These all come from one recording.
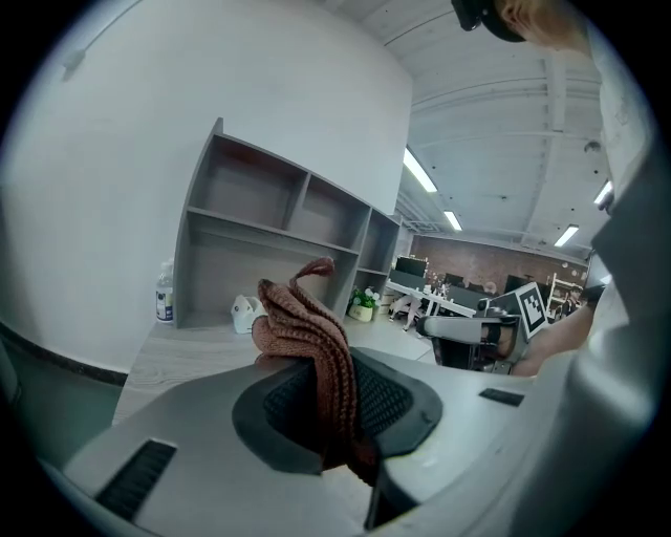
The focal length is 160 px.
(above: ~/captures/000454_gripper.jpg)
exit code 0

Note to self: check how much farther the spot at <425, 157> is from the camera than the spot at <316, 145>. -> 1534 millimeters.
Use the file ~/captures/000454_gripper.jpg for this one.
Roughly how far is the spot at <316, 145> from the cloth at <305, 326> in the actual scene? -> 779 millimeters.
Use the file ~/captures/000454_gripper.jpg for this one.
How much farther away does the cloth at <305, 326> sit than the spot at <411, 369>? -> 23 millimeters.
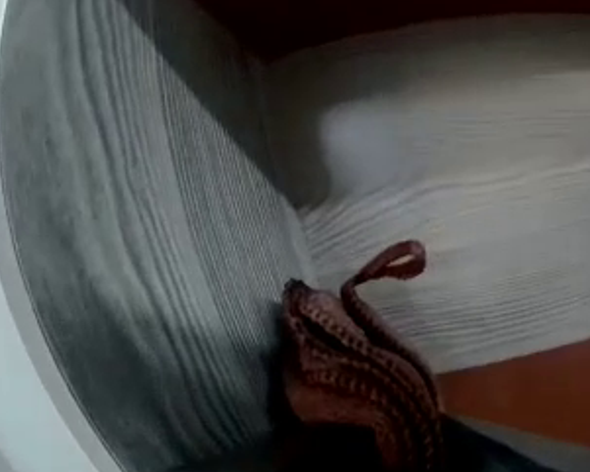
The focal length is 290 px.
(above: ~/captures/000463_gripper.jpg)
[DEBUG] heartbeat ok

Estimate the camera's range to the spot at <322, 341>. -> 98 millimeters.
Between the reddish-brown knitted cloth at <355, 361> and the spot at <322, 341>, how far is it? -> 14 millimeters.
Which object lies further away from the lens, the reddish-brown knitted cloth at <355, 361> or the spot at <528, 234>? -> The spot at <528, 234>.
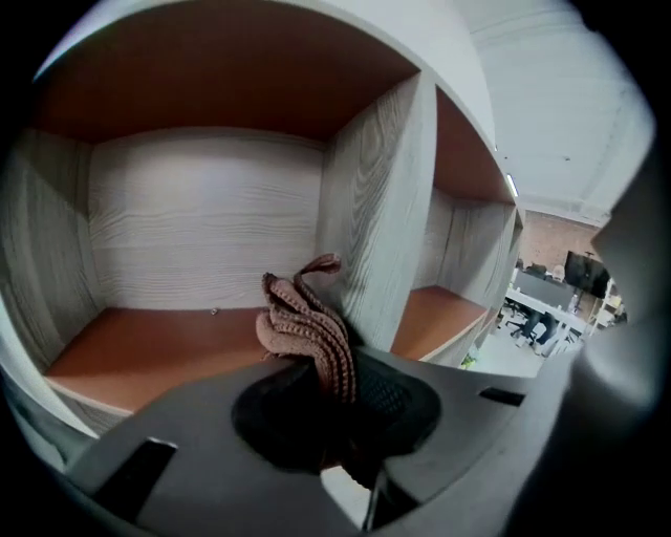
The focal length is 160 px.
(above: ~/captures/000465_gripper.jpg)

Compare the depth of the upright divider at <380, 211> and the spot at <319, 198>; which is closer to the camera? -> The upright divider at <380, 211>.
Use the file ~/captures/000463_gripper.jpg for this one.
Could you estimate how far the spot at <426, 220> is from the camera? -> 149 millimeters.
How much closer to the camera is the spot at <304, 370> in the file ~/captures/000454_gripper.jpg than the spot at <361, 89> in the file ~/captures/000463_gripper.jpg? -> 74 millimeters.
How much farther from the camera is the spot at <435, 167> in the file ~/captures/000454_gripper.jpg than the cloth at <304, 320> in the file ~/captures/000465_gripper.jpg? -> 2216 millimeters.
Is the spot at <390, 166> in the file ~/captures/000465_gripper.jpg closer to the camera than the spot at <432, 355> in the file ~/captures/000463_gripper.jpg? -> Yes.
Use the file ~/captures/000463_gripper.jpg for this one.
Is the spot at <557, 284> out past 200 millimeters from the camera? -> No.
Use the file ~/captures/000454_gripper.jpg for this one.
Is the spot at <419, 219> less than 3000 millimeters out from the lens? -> No.
